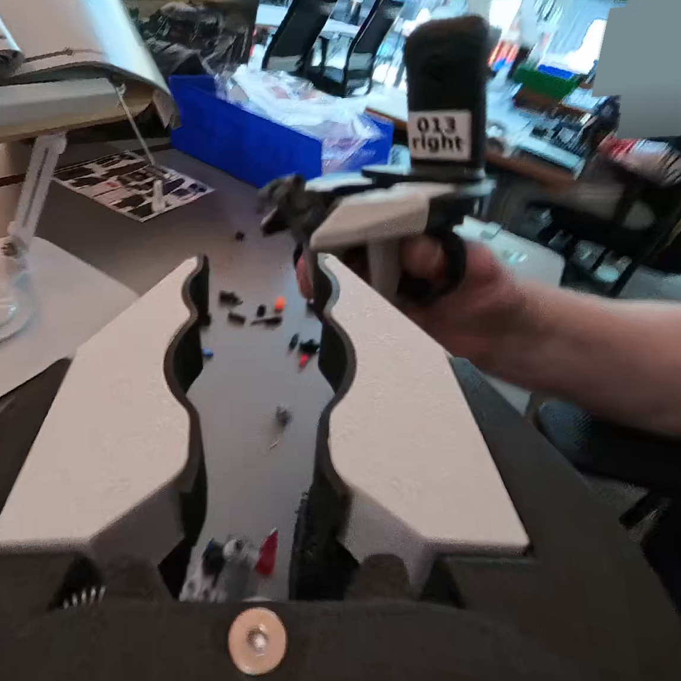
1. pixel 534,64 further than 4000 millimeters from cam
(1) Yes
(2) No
2
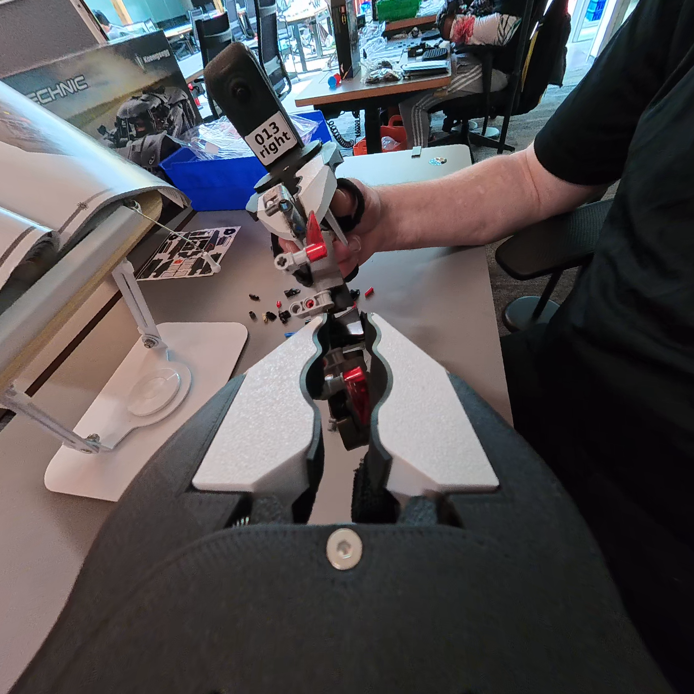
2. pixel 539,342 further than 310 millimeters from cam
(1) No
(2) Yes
2
